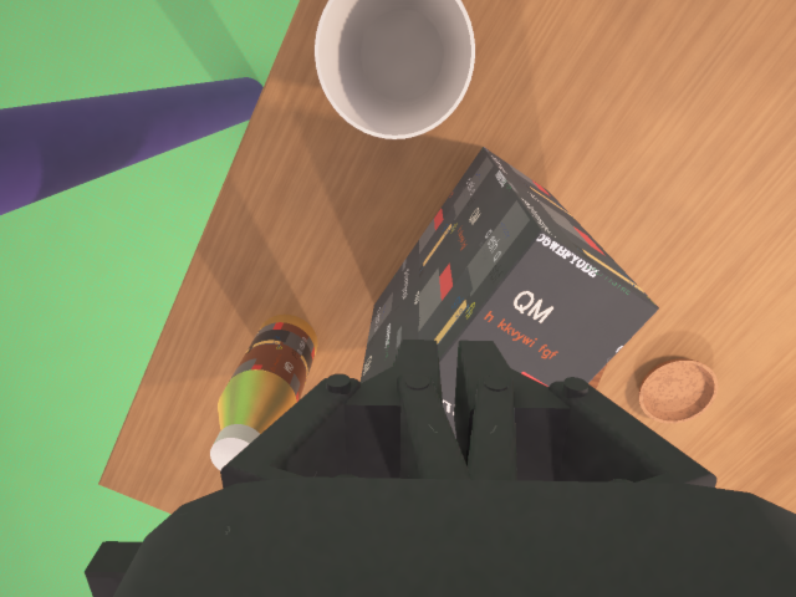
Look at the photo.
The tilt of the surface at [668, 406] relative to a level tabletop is 2°.
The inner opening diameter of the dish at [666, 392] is 6 centimetres.
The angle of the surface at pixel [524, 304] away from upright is 90°.
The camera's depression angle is 65°.
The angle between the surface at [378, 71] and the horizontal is 0°.
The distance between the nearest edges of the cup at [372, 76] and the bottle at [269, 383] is 18 centimetres.
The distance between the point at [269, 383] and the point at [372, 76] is 22 centimetres.
